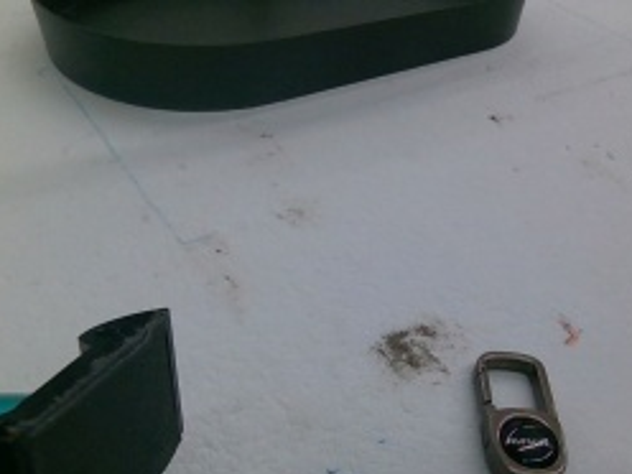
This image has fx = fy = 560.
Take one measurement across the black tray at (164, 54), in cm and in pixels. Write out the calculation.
True size ≈ 20.9 cm
Edge pixels: (52, 54), (459, 54)
Apparent size = 459 − 52 = 407 px
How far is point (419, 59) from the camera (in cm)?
30.3
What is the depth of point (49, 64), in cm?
26.7
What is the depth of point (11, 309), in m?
0.168
